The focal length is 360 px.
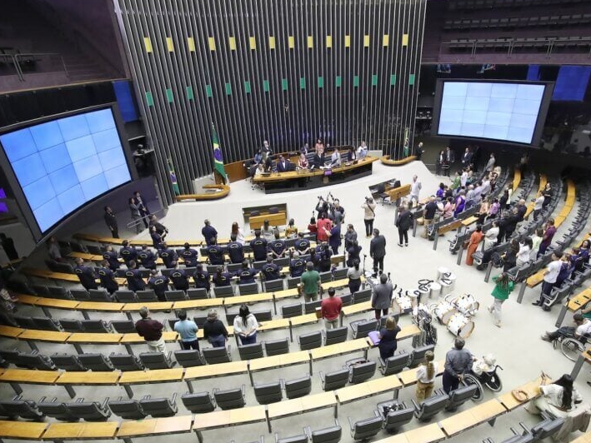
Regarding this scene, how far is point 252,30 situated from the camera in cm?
1519

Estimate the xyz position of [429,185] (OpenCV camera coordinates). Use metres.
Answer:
(5.89, -1.59, 15.45)

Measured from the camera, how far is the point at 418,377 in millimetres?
5288

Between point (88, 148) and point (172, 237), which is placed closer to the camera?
point (88, 148)

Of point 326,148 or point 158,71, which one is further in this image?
point 326,148

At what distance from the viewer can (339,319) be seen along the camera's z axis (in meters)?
7.45

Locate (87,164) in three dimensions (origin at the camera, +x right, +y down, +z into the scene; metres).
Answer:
(-5.47, -1.52, 10.17)

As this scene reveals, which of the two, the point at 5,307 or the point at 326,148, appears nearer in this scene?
the point at 5,307

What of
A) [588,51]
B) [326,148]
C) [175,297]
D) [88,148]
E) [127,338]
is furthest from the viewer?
[326,148]

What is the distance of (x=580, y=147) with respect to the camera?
43.3 feet

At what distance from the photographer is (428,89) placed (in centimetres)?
1706

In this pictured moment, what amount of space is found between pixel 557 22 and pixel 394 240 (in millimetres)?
11834

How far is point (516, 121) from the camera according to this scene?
13.9 meters

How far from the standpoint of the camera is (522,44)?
1425 cm

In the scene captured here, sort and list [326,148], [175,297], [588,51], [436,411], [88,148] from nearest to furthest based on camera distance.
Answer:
[436,411] → [175,297] → [88,148] → [588,51] → [326,148]

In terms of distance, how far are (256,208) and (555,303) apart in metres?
9.49

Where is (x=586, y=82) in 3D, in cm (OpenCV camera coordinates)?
(1056, -504, 1233)

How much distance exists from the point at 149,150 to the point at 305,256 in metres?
8.22

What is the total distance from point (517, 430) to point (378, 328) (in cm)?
260

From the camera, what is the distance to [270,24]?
1536 cm

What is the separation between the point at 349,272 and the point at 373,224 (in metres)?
4.39

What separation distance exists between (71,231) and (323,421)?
33.7ft

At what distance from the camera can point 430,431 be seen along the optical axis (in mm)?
4831
